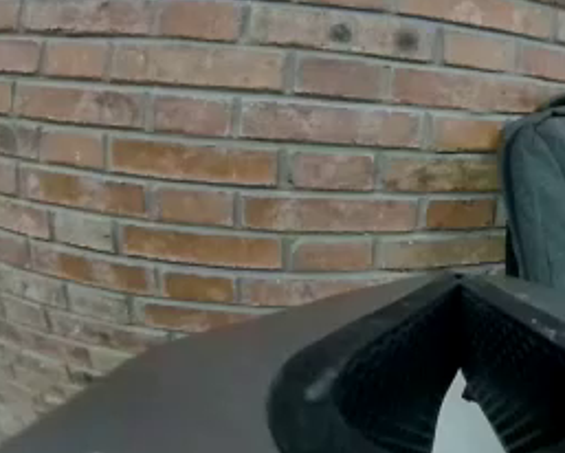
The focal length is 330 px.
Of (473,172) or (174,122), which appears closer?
(473,172)

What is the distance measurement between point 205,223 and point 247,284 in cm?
10.2

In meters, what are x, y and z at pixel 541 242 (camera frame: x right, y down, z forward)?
(0.242, 0.033, 0.262)

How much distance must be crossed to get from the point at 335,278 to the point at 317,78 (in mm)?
275

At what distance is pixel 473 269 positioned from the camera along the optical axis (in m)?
0.458

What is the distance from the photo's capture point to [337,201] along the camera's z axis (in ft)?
1.458

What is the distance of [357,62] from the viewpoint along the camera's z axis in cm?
37.1

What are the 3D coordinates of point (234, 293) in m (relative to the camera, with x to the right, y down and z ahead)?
(-0.070, 0.094, 0.524)

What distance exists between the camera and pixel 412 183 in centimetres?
42.0

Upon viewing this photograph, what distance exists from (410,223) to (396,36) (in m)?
0.255

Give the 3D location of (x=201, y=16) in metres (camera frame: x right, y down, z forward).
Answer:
(-0.120, -0.243, 0.385)

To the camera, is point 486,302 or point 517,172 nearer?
point 486,302

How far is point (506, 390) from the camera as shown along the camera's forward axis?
0.083 m

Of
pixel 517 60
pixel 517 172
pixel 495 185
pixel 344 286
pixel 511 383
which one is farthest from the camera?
pixel 344 286

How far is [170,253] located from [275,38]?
0.323m

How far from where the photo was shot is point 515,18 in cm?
30.1

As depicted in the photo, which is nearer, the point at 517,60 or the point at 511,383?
the point at 511,383

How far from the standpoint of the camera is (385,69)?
367 mm

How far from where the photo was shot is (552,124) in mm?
289

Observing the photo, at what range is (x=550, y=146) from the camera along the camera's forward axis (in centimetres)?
28.0

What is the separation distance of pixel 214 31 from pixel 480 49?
1.137ft

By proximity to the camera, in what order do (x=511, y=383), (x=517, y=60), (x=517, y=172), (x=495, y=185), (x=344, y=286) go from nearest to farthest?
(x=511, y=383), (x=517, y=172), (x=517, y=60), (x=495, y=185), (x=344, y=286)
